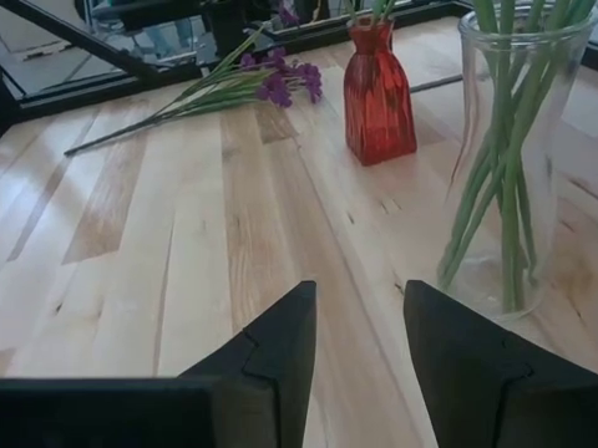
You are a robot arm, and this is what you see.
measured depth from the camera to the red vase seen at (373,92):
0.329 metres
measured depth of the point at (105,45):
0.609 metres
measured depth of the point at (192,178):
0.397 metres
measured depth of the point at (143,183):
0.407 metres
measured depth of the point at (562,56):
0.136 metres
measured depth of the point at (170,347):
0.243 metres
